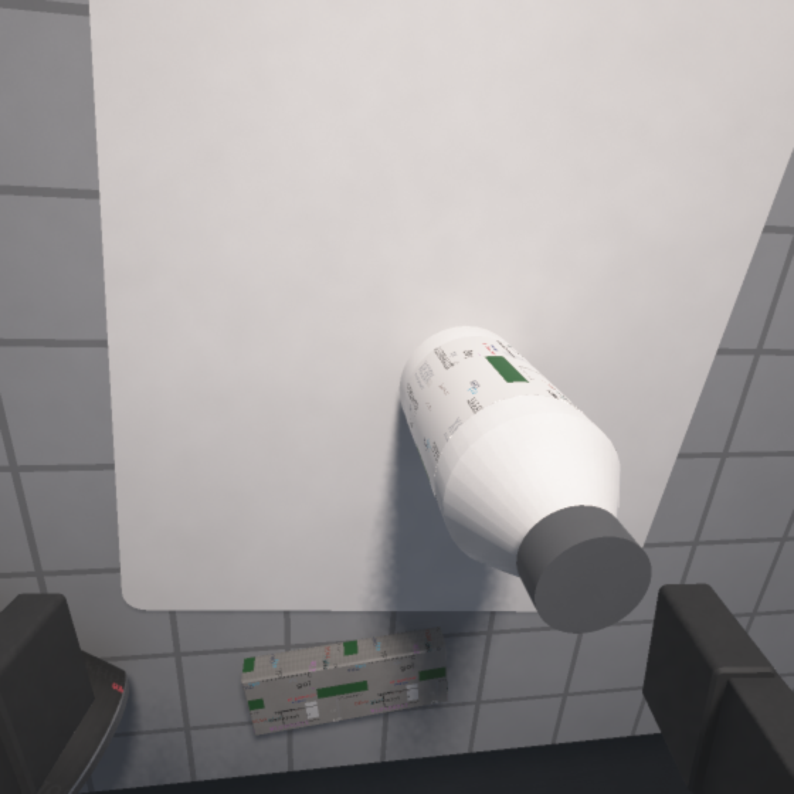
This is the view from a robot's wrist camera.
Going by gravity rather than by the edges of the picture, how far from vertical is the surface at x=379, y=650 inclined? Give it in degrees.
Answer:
1
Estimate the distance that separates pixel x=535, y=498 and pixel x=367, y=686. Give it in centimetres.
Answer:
21.1
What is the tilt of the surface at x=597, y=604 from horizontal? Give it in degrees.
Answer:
0
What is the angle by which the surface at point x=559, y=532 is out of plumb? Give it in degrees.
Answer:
0
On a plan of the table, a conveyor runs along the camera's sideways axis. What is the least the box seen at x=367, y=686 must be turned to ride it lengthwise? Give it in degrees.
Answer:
4
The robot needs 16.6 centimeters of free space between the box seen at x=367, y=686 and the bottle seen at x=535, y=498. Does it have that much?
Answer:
no
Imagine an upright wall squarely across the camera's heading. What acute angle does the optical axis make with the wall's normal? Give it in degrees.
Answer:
65
